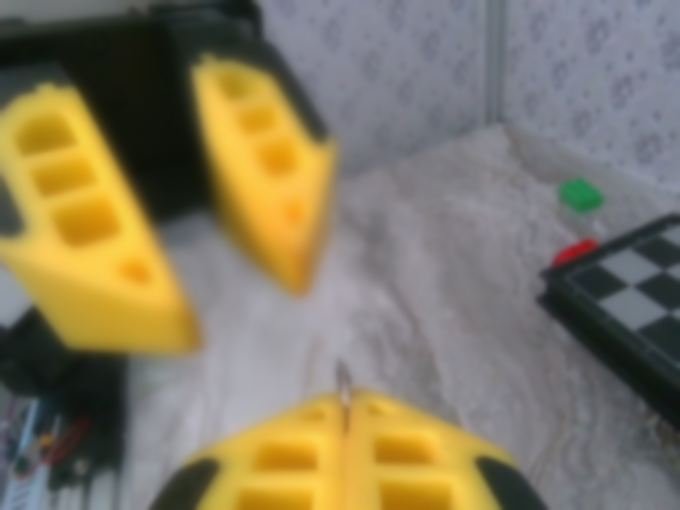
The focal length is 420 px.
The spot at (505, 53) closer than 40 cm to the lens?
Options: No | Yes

No

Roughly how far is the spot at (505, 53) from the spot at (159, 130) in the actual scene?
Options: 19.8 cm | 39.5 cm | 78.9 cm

78.9 cm

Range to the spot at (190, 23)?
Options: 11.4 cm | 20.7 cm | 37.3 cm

11.4 cm

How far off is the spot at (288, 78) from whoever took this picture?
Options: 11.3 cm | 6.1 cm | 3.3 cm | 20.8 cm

11.3 cm

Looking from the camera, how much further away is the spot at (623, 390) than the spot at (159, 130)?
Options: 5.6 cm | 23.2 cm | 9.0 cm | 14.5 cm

23.2 cm

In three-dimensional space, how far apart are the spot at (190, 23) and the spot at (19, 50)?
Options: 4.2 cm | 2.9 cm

4.2 cm

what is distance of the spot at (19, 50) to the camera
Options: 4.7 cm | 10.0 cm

10.0 cm

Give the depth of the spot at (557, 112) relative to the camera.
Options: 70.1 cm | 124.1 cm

70.1 cm

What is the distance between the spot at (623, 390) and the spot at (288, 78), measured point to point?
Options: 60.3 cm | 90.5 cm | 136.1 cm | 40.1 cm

40.1 cm

